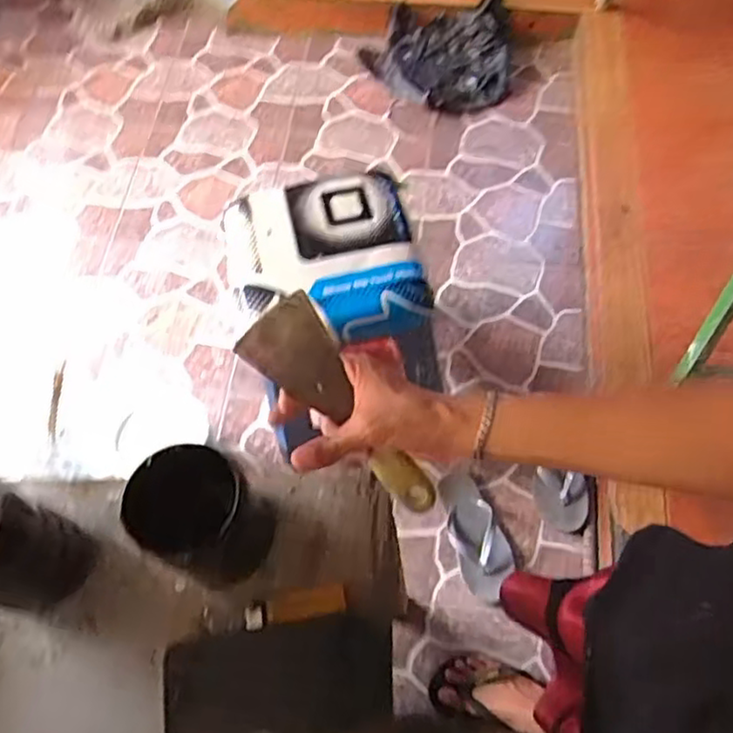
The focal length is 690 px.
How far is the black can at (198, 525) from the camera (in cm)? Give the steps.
Edges: (131, 473), (270, 551)
Physical size across the line of sight ≈ 12.8 cm
Size in the image = √((270 − 131)² + (551 − 473)²) = 159 px
Distance = focal length × physical size / size in the image = 690 × 12.8 / 159 = 55.5 cm
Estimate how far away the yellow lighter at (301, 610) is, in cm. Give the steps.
Edges: (243, 616), (346, 595)
Physical size across the line of sight ≈ 8.9 cm
Size in the image = √((346 − 243)² + (616 − 595)²) = 105 px
Distance = focal length × physical size / size in the image = 690 × 8.9 / 105 = 58.5 cm
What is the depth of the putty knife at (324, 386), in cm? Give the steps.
Edges: (247, 329), (435, 500)
Physical size across the line of sight ≈ 19.8 cm
Size in the image = √((435 − 247)² + (500 − 329)²) = 254 px
Distance = focal length × physical size / size in the image = 690 × 19.8 / 254 = 53.8 cm
